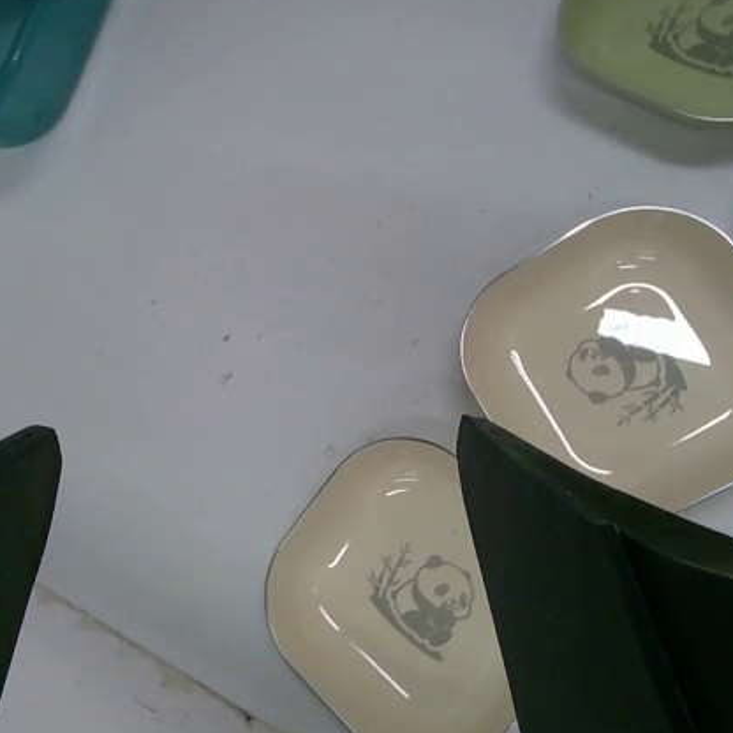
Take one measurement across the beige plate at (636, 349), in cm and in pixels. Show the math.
Physical span: about 14.4 cm
Opposite edges: (564, 238), (721, 487)
Apparent span = sqrt((721 - 564)^2 + (487 - 238)^2) = 294 px
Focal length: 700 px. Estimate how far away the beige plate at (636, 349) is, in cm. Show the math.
Depth = focal length * physical span / apparent span = 700 * 14.4 / 294 = 34.3 cm
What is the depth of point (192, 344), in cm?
48.0
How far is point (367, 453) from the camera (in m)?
0.409
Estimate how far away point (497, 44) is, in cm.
44.2
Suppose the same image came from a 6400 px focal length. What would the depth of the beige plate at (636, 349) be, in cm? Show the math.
Depth = focal length * physical span / apparent span = 6400 * 14.4 / 294 = 313.5 cm
